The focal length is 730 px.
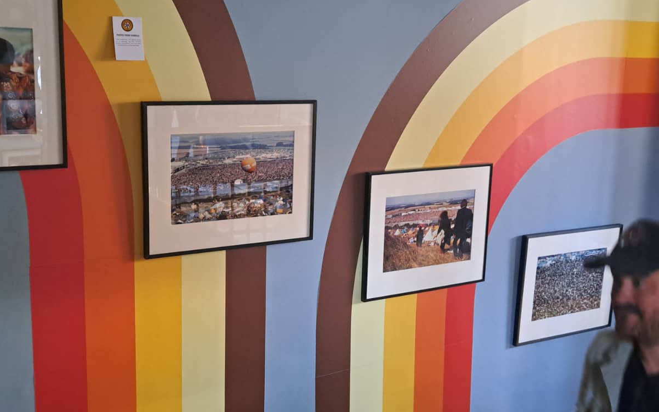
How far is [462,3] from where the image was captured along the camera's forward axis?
8.68 feet

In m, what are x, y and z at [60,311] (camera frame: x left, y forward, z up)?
(0.76, 2.02, -0.30)

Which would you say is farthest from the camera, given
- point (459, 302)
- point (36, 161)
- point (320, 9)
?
point (459, 302)

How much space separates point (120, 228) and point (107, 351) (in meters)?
0.37

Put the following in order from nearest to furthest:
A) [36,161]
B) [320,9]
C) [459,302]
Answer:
[36,161]
[320,9]
[459,302]

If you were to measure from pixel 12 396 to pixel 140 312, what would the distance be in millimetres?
424

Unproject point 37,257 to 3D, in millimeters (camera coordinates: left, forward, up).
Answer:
(805, 1960, -142)

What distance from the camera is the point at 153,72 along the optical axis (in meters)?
2.08

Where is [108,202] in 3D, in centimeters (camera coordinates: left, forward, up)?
(63, 206, 1)

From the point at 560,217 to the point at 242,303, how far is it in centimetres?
149

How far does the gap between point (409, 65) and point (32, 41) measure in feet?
4.12

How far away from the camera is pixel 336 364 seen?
257 centimetres

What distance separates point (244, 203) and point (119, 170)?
407 millimetres

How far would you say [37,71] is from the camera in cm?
190

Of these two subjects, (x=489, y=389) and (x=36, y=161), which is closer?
(x=36, y=161)

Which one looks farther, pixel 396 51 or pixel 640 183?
pixel 640 183

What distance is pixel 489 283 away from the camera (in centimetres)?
294

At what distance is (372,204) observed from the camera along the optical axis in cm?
253

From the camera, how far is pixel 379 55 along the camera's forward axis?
2.50 metres

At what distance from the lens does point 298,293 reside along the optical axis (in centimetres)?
244

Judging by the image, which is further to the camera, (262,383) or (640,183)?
(640,183)

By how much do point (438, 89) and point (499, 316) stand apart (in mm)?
980

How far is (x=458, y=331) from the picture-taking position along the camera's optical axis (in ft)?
9.48
